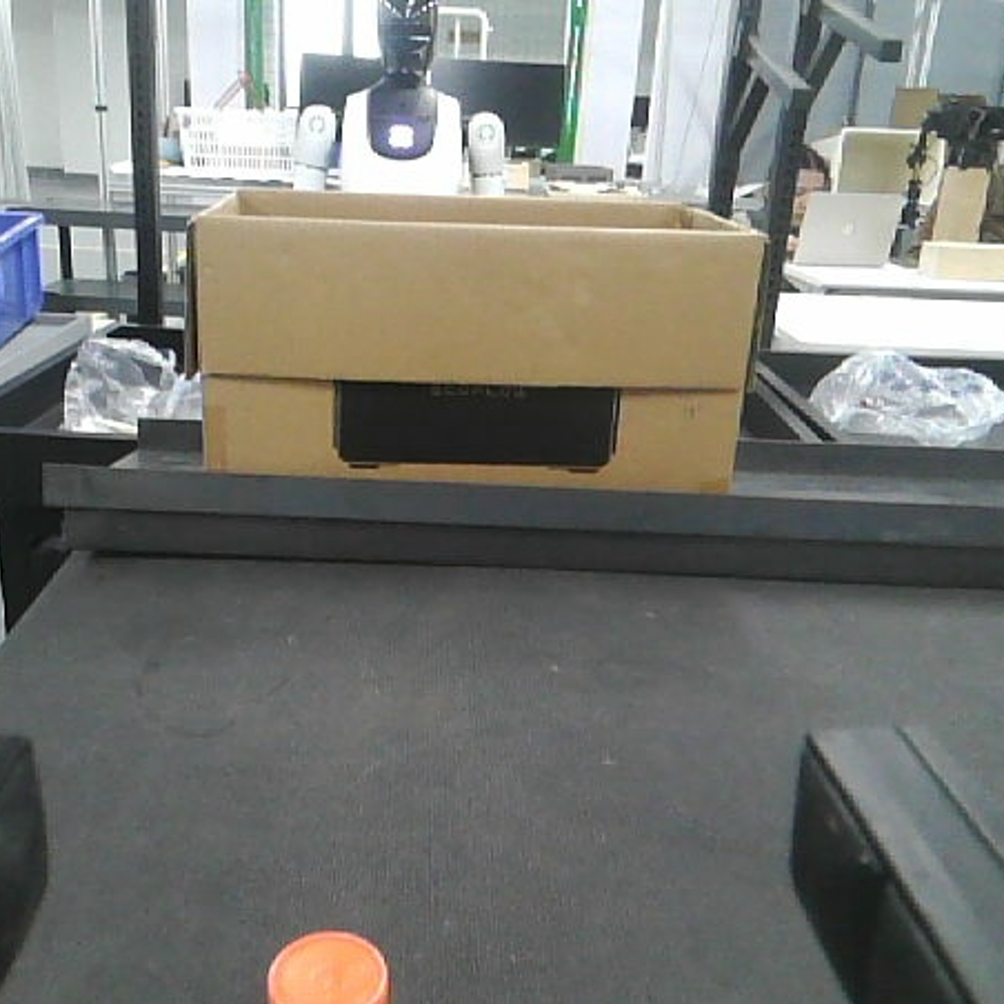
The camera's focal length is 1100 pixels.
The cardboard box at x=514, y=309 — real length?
about 45.2 centimetres

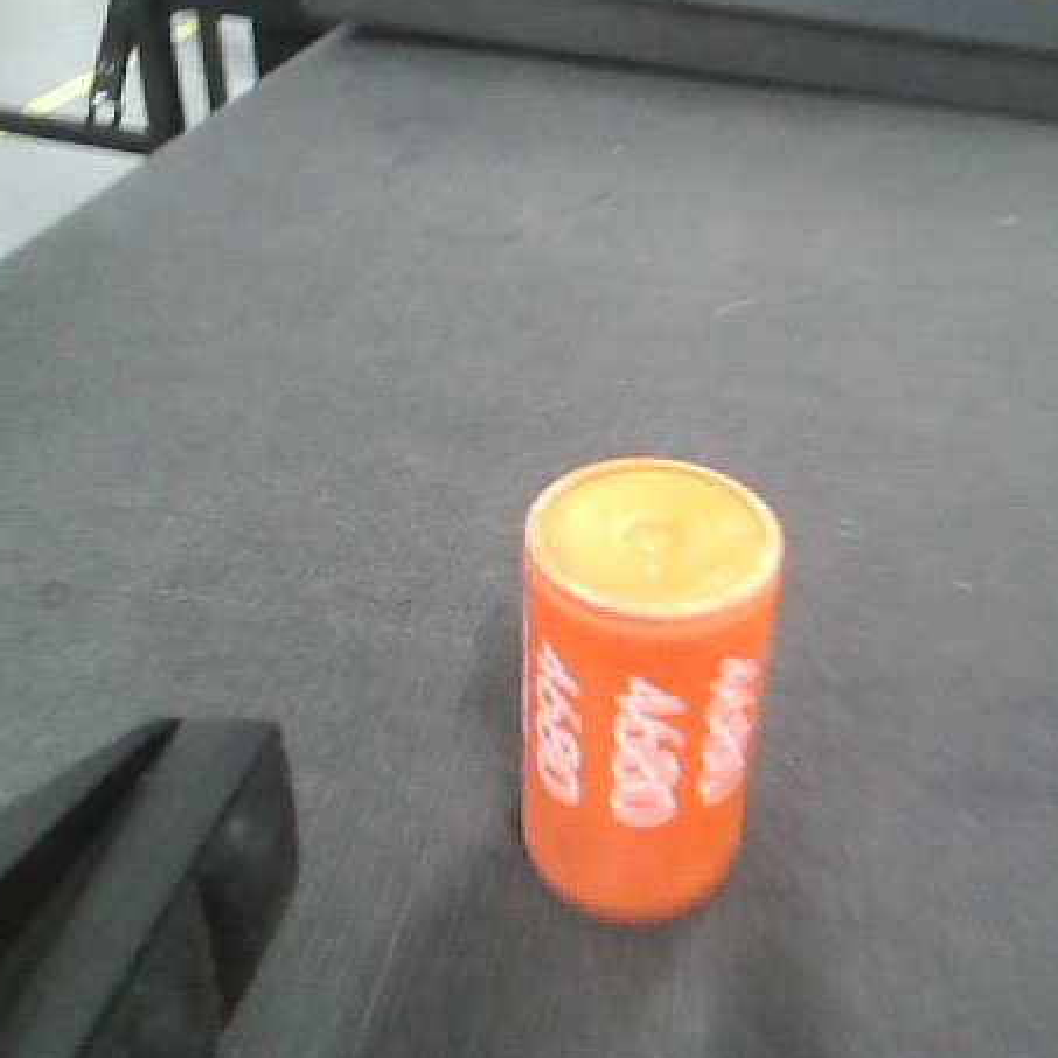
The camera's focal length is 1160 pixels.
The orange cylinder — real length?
about 8.8 centimetres

